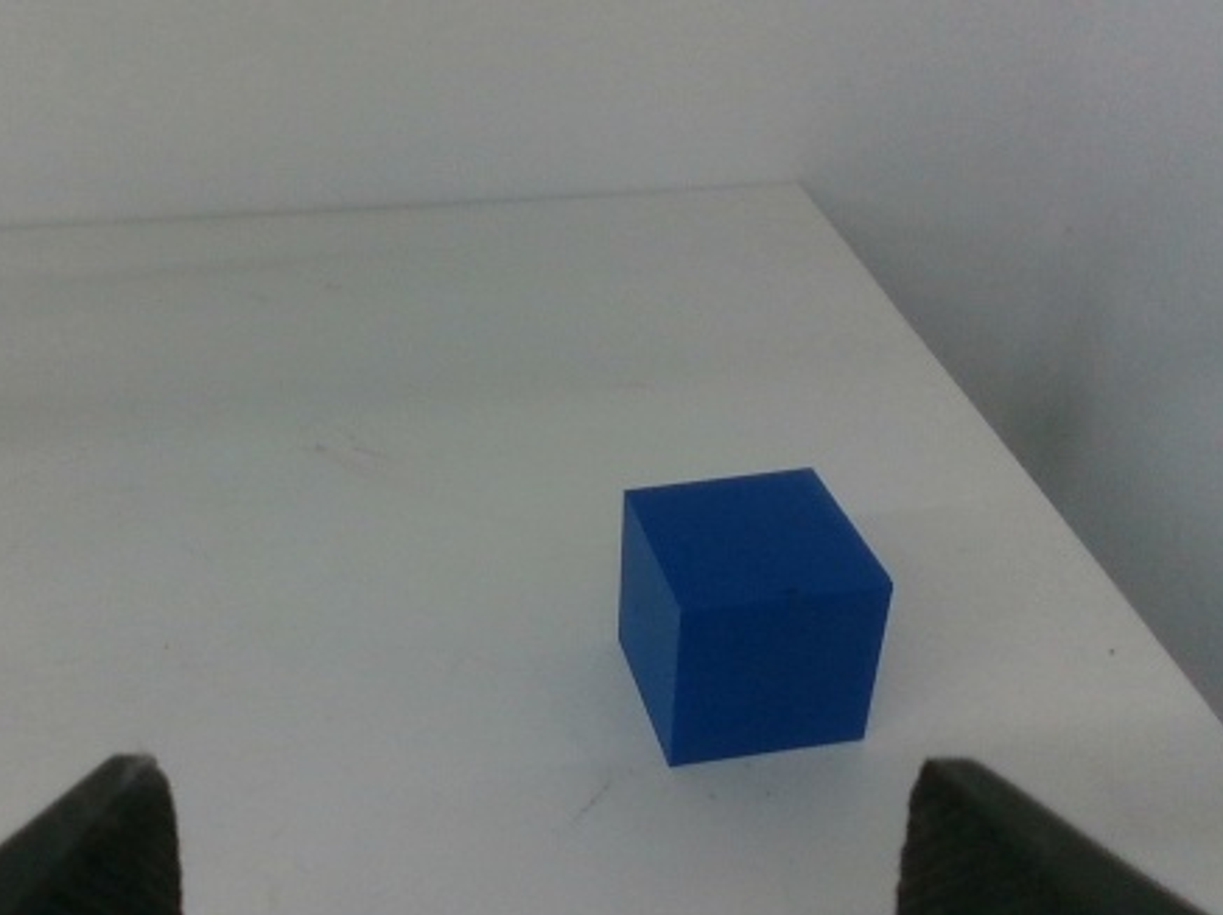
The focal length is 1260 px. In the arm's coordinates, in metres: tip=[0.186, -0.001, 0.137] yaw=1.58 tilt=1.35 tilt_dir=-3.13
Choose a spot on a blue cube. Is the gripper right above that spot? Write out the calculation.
Blue cube: at (751, 608)
Spot straight below the gripper: below the image
Offset right in the image ≈ 0.053 m
Offset up in the image ≈ 0.146 m
Image right, in the arm's axes = (cos(yaw), sin(yaw)) = (cos(1.58), sin(1.58)) = (-0.009, 1.000)
Image up, in the arm's axes = (-sin(yaw), cos(yaw)) = (-1.000, -0.009)
Move = offset right · image right + offset up · image up = 0.053 · (-0.009, 1.000) + 0.146 · (-1.000, -0.009) = (-0.146, 0.052) m
New position = tip + move = (0.186, -0.001) + (-0.146, 0.052) = (0.040, 0.051) m
Length of the move = √((-0.146)² + 0.052²) = 0.155 m
Lined up (within 0.02 m)? 0.155 ≥ 0.02, so no
